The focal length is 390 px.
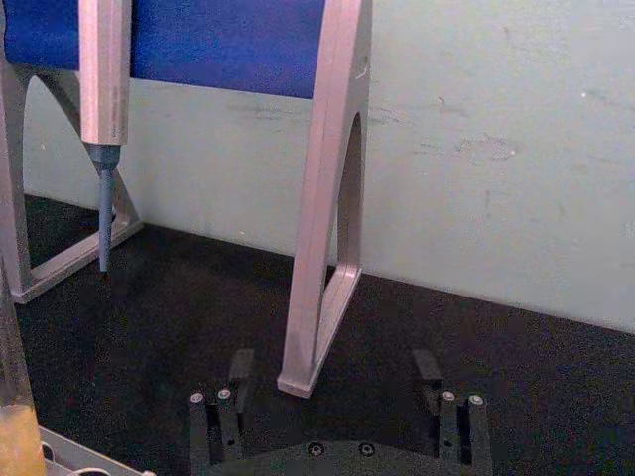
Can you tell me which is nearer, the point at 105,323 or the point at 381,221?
the point at 105,323

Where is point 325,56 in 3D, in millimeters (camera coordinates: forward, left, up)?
(224, -6, 105)

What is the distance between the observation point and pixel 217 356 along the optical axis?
32.5 cm

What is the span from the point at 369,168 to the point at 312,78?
0.521 feet

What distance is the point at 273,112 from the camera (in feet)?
1.28

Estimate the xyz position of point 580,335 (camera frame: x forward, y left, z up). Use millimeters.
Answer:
(367, -252, -92)

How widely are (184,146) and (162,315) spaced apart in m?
0.19

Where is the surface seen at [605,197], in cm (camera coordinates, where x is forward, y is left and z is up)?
(33.2, -25.0, 3.5)

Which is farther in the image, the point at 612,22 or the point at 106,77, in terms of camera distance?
the point at 612,22

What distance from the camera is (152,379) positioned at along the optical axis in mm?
304

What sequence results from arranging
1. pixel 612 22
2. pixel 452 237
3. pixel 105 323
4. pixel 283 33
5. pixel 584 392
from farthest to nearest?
pixel 452 237
pixel 105 323
pixel 584 392
pixel 612 22
pixel 283 33

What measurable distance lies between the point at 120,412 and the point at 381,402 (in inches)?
7.52

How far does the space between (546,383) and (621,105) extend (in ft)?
0.75

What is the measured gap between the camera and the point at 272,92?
24.7 centimetres

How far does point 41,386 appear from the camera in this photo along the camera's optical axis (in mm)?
292

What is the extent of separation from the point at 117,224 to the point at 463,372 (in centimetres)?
41.5

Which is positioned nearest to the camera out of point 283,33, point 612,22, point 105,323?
point 283,33

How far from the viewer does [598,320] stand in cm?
38.3

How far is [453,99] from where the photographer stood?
1.091 ft

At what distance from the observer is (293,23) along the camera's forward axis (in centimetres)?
23.1

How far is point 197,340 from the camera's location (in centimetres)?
33.9

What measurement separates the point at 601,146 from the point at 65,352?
473 mm

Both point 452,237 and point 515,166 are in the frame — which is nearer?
point 515,166
